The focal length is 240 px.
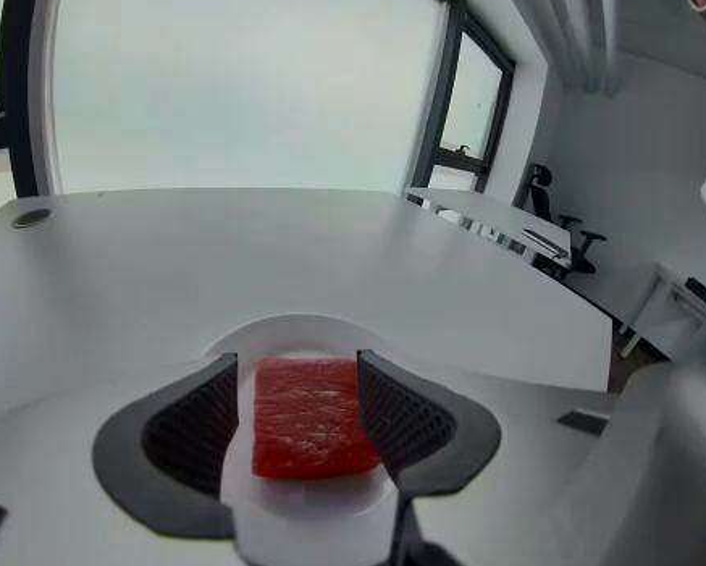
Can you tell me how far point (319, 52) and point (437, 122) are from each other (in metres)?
0.724

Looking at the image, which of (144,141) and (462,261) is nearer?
(462,261)

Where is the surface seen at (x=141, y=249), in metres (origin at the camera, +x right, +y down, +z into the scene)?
(-0.230, -0.028, 0.204)

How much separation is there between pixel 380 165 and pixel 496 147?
1187mm

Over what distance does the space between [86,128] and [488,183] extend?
2.346 meters

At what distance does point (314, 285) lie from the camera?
0.832 ft

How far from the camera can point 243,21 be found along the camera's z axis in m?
0.414

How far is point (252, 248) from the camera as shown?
27.4 centimetres

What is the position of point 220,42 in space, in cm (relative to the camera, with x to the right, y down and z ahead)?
(-35.4, -68.4, 41.9)

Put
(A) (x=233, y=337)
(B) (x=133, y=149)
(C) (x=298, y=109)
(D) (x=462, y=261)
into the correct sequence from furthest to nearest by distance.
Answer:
(C) (x=298, y=109), (B) (x=133, y=149), (D) (x=462, y=261), (A) (x=233, y=337)

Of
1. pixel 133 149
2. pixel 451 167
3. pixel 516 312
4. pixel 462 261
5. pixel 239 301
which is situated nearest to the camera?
pixel 239 301

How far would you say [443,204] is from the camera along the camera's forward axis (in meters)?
0.791

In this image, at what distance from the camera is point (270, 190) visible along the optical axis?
0.461 m

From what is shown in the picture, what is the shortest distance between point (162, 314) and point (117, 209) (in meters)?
0.246

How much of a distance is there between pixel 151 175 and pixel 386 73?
3.365 feet

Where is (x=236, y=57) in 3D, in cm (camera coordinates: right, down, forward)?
(-32.1, -66.6, 47.5)

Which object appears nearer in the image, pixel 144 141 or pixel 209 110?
pixel 144 141

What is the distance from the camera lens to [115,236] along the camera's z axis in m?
0.202

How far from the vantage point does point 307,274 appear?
26.5 centimetres

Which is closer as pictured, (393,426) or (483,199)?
(393,426)

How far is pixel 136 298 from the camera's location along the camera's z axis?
0.160 meters

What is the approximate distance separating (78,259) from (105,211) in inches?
5.26

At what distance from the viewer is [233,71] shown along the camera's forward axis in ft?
1.634
